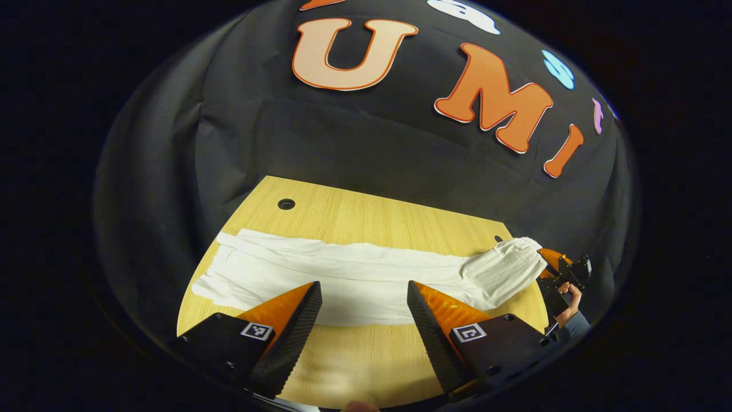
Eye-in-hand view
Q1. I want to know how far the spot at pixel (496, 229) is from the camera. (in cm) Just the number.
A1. 76.6

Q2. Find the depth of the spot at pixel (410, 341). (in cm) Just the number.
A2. 29.7

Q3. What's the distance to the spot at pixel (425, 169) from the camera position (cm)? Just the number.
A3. 56.9

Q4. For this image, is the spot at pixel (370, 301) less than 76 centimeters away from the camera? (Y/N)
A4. Y

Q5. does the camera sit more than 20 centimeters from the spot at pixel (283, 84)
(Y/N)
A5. Y

